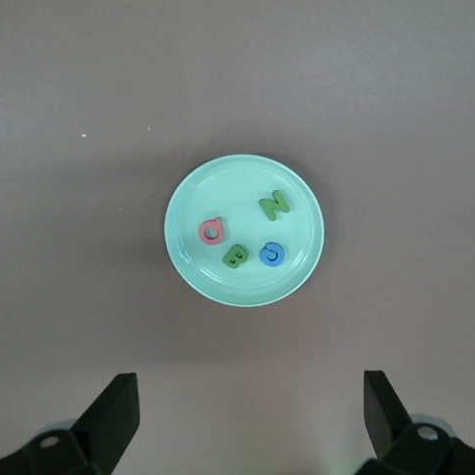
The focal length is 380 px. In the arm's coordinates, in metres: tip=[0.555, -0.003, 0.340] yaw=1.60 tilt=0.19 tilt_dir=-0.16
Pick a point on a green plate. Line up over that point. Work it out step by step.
Green plate: at (227, 187)
Spot straight below the gripper: (274, 207)
Error right in the picture ≈ -0.058 m
Error up in the picture ≈ 0.026 m
Picture right, in the arm's axes = (cos(yaw), sin(yaw)) = (cos(1.60), sin(1.60)) = (-0.029, 1.000)
Picture up, in the arm's axes = (-sin(yaw), cos(yaw)) = (-1.000, -0.029)
Move = error right * picture right + error up * picture up = -0.058 * (-0.029, 1.000) + 0.026 * (-1.000, -0.029) = (-0.024, -0.059) m
New position = tip + move = (0.555, -0.003) + (-0.024, -0.059) = (0.531, -0.062) m
Length of the move = sqrt((-0.024)^2 + (-0.059)^2) = 0.064 m
Lined up before the move (within 0.02 m)? 0.064 >= 0.02, so no
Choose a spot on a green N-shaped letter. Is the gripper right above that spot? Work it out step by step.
Green N-shaped letter: at (279, 205)
Spot straight below the gripper: (274, 207)
Error right in the picture ≈ 0.007 m
Error up in the picture ≈ 0.004 m
Picture right, in the arm's axes = (cos(yaw), sin(yaw)) = (cos(1.60), sin(1.60)) = (-0.029, 1.000)
Picture up, in the arm's axes = (-sin(yaw), cos(yaw)) = (-1.000, -0.029)
Move = error right * picture right + error up * picture up = 0.007 * (-0.029, 1.000) + 0.004 * (-1.000, -0.029) = (-0.004, 0.007) m
New position = tip + move = (0.555, -0.003) + (-0.004, 0.007) = (0.551, 0.004) m
Length of the move = sqrt((-0.004)^2 + 0.007^2) = 0.008 m
Lined up (within 0.02 m)? 0.008 < 0.02, so yes
